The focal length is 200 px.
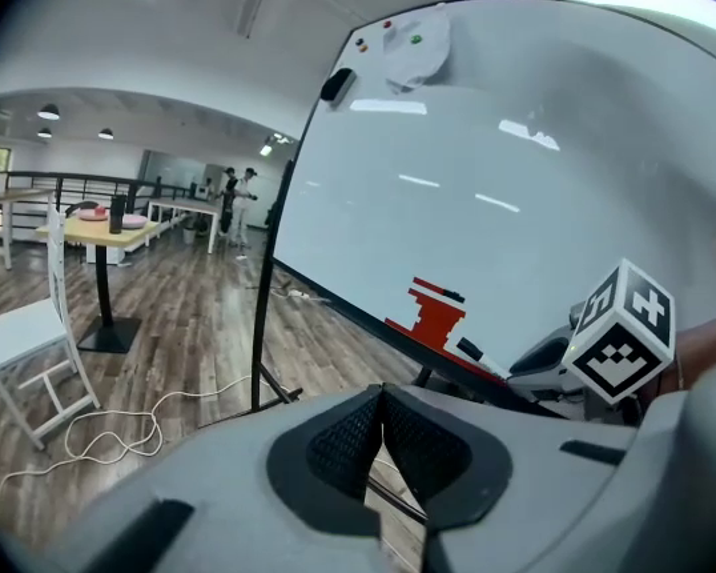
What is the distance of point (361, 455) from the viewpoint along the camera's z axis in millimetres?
78

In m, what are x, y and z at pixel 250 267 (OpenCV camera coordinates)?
(-1.671, -0.296, 2.977)

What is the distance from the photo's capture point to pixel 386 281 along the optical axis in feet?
1.242

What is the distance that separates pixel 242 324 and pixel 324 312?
0.893m

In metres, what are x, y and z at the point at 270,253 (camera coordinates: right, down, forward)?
(-0.293, -0.108, 0.650)

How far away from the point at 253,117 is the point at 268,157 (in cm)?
223.5

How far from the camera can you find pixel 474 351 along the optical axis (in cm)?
25.7

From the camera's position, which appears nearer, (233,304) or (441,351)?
(441,351)

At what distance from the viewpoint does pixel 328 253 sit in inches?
18.84

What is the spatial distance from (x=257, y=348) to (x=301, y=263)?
44.4cm

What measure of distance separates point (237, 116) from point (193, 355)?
2.852 metres

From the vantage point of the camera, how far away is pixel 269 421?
6.6 cm

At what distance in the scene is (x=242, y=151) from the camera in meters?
3.778

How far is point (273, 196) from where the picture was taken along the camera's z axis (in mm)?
4478

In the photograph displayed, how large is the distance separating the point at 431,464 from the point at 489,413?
0.100 ft

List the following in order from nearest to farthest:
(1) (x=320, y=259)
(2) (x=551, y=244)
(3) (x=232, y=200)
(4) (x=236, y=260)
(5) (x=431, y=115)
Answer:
1. (2) (x=551, y=244)
2. (5) (x=431, y=115)
3. (1) (x=320, y=259)
4. (4) (x=236, y=260)
5. (3) (x=232, y=200)

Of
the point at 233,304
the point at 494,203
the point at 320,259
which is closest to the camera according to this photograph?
the point at 494,203

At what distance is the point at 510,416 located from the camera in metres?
0.058

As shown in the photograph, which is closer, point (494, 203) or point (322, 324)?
point (494, 203)

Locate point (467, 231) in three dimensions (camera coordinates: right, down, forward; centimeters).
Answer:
(16.9, -8.6, 28.0)

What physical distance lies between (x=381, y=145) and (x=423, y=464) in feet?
1.573

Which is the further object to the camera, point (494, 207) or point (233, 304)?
point (233, 304)

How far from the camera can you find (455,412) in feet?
0.226
